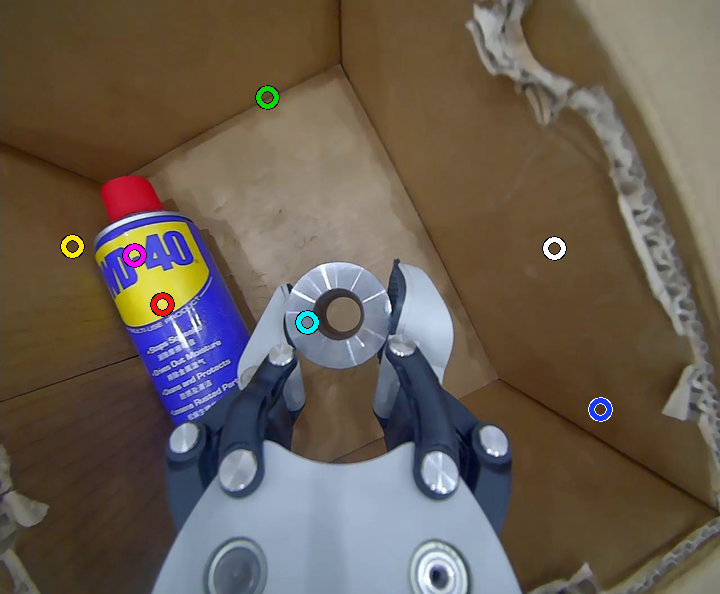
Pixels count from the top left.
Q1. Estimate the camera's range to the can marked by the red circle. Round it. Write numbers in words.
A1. fifteen centimetres

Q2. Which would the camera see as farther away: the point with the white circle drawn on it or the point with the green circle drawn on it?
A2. the point with the green circle drawn on it

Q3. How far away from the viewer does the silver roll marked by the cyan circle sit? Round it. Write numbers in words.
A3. ten centimetres

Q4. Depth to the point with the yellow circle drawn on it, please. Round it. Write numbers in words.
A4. sixteen centimetres

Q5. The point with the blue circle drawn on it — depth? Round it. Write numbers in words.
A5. eleven centimetres

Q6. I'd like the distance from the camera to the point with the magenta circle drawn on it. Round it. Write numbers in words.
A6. fifteen centimetres

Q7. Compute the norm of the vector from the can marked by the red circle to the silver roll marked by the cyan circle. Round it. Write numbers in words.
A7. ten centimetres

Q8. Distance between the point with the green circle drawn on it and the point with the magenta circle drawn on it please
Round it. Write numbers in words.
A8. sixteen centimetres

